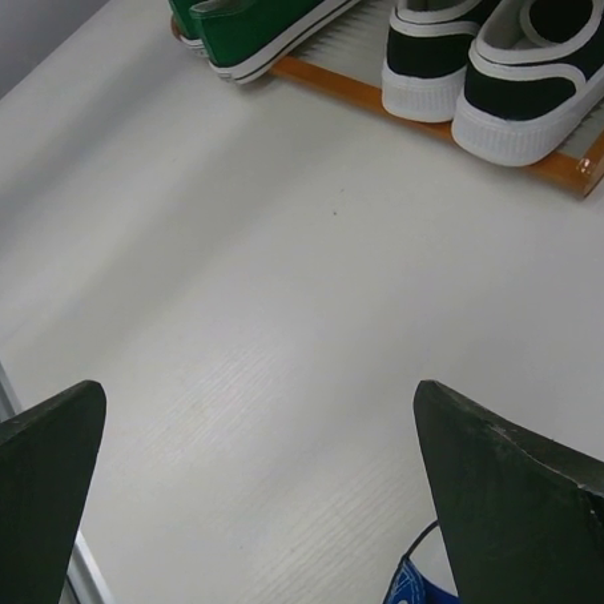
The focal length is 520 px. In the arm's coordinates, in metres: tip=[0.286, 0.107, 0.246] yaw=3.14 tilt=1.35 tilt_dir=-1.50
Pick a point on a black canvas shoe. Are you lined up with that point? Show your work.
Black canvas shoe: at (547, 59)
Going straight down, the gripper lands at: (374, 503)
Offset right in the image ≈ 0.146 m
Offset up in the image ≈ 0.239 m
Image right, in the arm's axes = (cos(yaw), sin(yaw)) = (cos(3.14), sin(3.14)) = (-1.000, 0.002)
Image up, in the arm's axes = (-sin(yaw), cos(yaw)) = (-0.002, -1.000)
Move = offset right * image right + offset up * image up = 0.146 * (-1.000, 0.002) + 0.239 * (-0.002, -1.000) = (-0.146, -0.239) m
Goal = tip + move = (0.286, 0.107) + (-0.146, -0.239) = (0.140, -0.132) m
Length of the move = sqrt((-0.146)^2 + (-0.239)^2) = 0.280 m
Lined up (within 0.02 m)? 0.280 >= 0.02, so no
